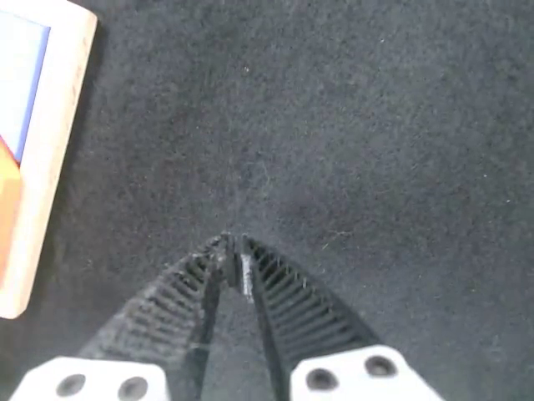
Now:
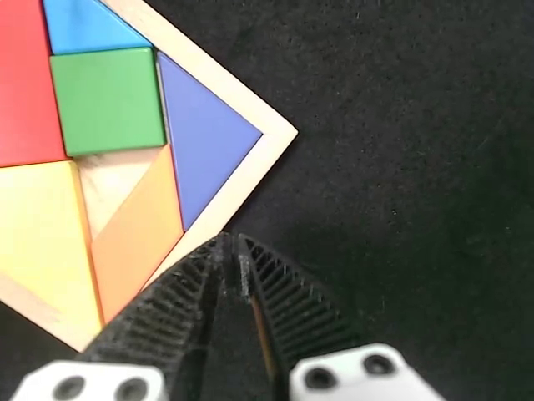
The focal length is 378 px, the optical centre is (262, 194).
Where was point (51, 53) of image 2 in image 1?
out of view
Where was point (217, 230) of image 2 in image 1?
[63, 153]
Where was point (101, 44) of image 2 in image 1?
out of view
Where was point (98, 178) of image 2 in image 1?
out of view
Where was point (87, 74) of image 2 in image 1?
out of view
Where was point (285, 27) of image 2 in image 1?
out of view
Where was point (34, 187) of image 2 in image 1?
out of view
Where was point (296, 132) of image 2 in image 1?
[98, 15]
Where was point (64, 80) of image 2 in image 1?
out of view
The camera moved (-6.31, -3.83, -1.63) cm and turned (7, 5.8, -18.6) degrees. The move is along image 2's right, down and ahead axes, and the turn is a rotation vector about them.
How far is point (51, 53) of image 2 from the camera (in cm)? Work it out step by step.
In image 1: out of view, so can't triangulate
Estimated depth ≈ 14.0 cm
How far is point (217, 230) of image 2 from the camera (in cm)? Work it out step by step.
In image 1: (63, 153)
Lens distortion: small
With the camera's turn undone = (63, 153) rotated by (-7, -5.8, 18.6) degrees = (33, 127)
Disparity in x = 33 - 217 = -184 px
Pixels from centre = 33 - 262 = -229 px
Depth = (focal length · move right - pixels from centre · move ahead) / disparity = (378 · (-6.31) - (-229) · (-1.63)) / (-184) = (-2385.18 - 373.27) / (-184) = -2758.45 / (-184) = 15.0 cm
